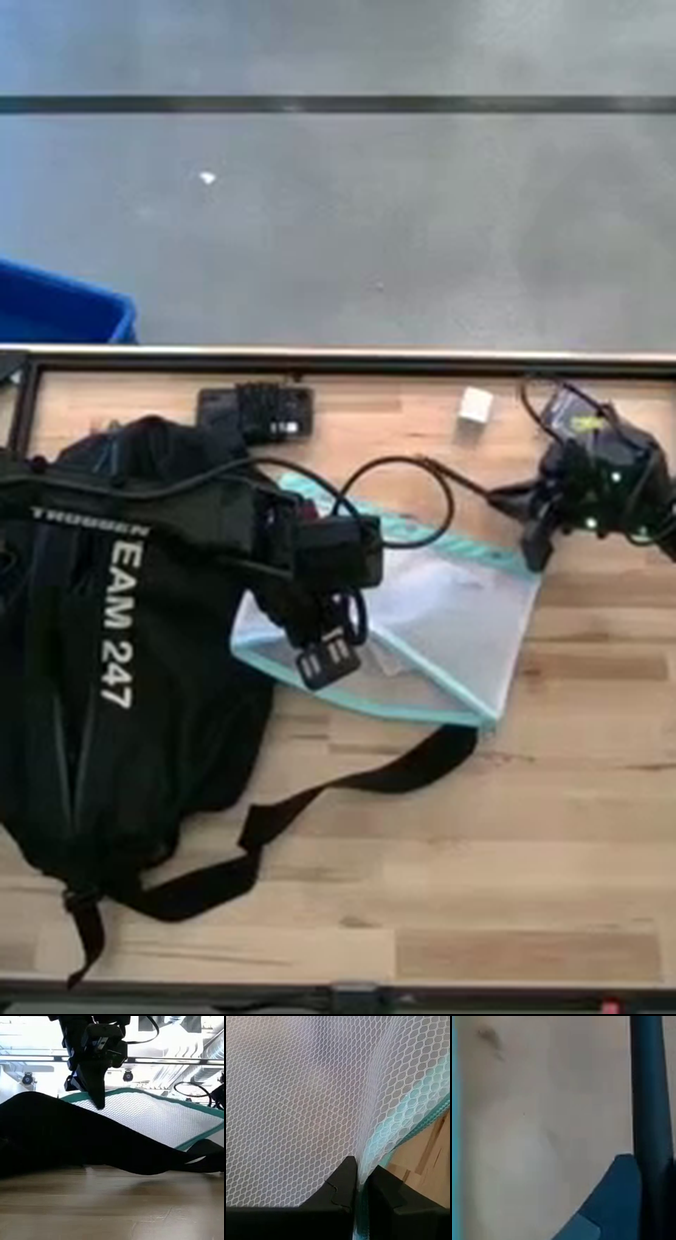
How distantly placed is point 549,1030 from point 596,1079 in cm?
3.8

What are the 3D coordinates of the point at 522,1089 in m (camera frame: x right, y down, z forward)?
(-0.014, -0.014, 0.166)

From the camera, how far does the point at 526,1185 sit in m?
0.140

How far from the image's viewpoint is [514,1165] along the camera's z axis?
0.480 feet

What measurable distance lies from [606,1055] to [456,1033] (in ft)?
0.241

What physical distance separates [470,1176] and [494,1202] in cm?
1.4

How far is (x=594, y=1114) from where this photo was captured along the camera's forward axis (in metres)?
0.149

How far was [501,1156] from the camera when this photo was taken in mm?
150

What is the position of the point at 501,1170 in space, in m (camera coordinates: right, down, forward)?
(-0.019, 0.013, 0.147)

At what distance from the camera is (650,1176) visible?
9.5 cm

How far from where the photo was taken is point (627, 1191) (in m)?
0.084

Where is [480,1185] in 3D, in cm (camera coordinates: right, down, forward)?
(-2.5, 1.8, 14.6)

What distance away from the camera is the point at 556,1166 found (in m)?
0.141

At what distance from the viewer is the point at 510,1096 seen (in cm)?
16.6

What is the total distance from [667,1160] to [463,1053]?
0.118 metres

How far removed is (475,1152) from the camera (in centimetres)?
15.5
